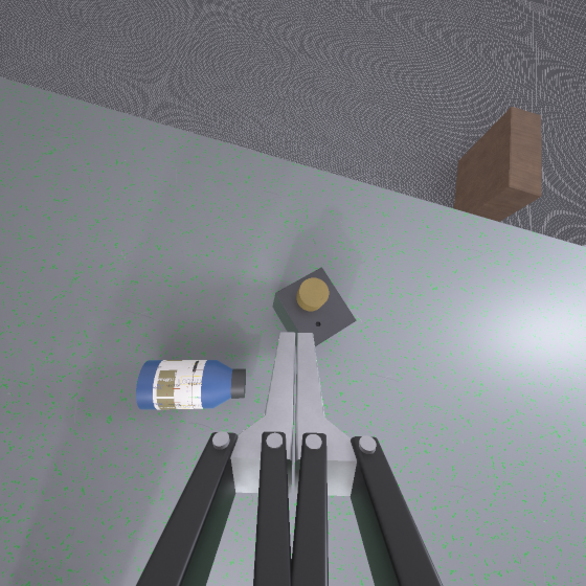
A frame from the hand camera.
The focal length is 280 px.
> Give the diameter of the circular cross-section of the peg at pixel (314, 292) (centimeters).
Roughly 2.8 centimeters
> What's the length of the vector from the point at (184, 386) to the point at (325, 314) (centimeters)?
Roughly 15.3 centimeters
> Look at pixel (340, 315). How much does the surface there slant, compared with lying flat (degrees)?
Roughly 0°
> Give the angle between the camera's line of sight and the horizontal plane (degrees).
Roughly 74°
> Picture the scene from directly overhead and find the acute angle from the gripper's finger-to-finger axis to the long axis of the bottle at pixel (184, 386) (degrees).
Roughly 2°
